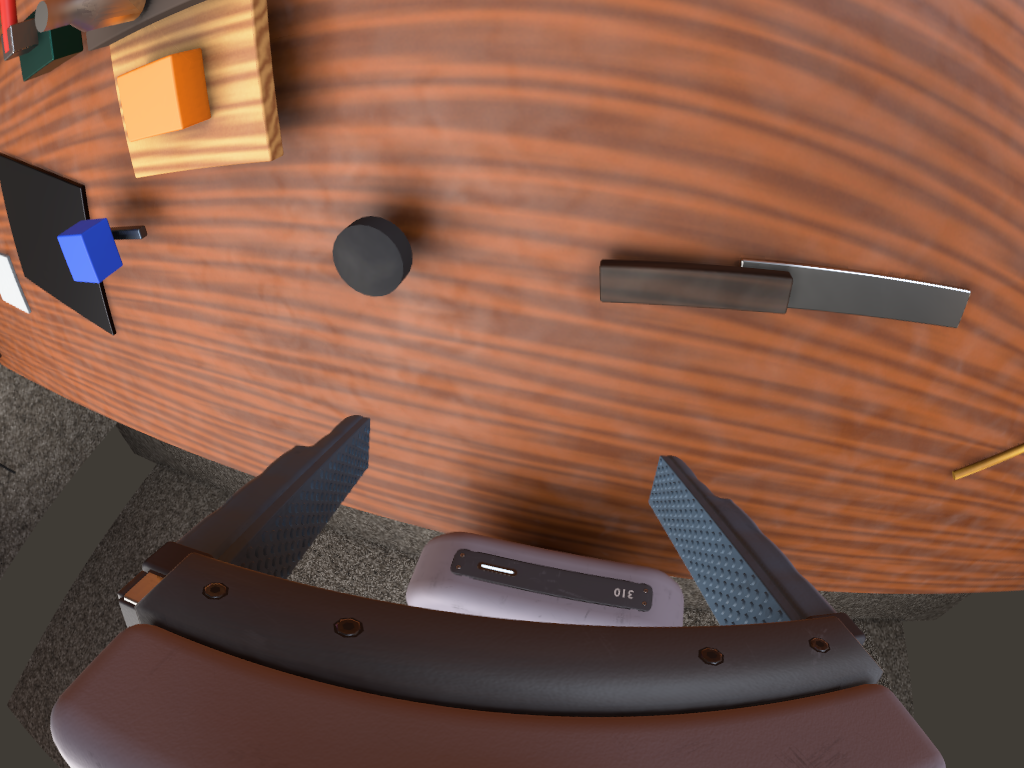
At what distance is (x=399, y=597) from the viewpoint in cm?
236.8

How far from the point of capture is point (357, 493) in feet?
1.962

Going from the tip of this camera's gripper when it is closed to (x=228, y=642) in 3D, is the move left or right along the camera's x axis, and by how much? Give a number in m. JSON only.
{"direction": "left", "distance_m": 0.042}

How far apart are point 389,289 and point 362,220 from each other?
0.170 feet

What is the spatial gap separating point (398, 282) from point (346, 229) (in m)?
0.052

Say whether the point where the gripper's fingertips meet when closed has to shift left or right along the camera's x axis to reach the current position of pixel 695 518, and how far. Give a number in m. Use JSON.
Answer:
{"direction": "right", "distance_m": 0.065}

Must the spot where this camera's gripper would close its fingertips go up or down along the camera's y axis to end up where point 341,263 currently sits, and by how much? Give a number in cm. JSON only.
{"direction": "up", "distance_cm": 11.8}

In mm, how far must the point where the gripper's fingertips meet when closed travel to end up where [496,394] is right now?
216

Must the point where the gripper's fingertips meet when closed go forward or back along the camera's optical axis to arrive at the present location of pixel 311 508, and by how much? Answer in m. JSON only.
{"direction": "back", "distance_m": 0.069}

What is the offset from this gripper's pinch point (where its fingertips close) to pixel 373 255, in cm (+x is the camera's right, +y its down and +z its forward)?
(-9.3, -12.0, 9.3)

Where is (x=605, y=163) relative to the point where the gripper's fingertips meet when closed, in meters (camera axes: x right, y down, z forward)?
(0.057, -0.171, 0.064)

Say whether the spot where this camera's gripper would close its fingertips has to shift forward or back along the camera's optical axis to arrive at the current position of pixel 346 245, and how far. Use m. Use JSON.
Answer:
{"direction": "forward", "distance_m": 0.092}

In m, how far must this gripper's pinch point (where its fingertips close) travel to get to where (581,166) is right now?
0.189

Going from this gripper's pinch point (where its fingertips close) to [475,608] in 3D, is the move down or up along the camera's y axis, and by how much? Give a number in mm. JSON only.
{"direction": "down", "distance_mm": 164}

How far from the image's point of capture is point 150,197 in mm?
357

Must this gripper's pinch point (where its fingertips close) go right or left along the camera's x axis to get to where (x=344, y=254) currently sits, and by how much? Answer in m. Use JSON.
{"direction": "left", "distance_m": 0.115}

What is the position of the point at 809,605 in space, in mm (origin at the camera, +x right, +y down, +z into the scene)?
(74, 55, 94)

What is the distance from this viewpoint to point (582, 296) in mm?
336

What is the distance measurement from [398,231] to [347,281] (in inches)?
2.10

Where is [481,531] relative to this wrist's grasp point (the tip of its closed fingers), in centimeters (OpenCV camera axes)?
(-3.9, 15.2, 37.6)
